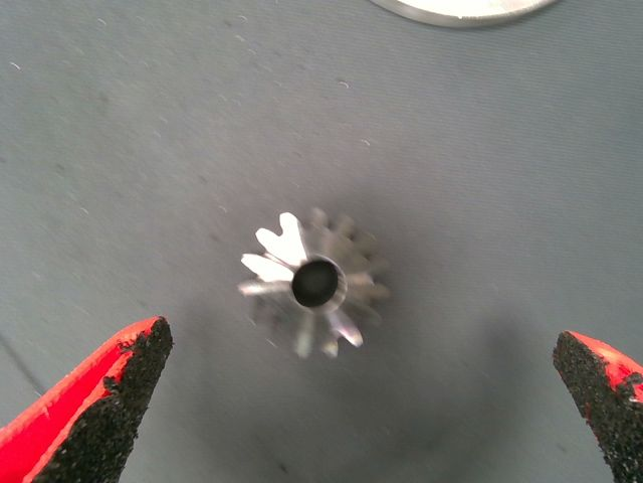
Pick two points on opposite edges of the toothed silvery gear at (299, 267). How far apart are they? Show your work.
Actual size ~ 3.8 cm
Endpoints: (256, 234), (369, 320)
Size in the image = sqrt((369 - 256)**2 + (320 - 234)**2) = 142 px
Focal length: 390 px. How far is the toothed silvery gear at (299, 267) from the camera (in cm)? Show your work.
Depth = focal length * actual size / size in the image = 390 * 3.8 / 142 = 10.4 cm
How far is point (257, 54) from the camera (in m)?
0.123
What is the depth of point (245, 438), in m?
0.124
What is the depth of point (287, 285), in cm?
10.3
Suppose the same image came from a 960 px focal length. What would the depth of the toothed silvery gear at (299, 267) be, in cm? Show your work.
Depth = focal length * actual size / size in the image = 960 * 3.8 / 142 = 25.7 cm
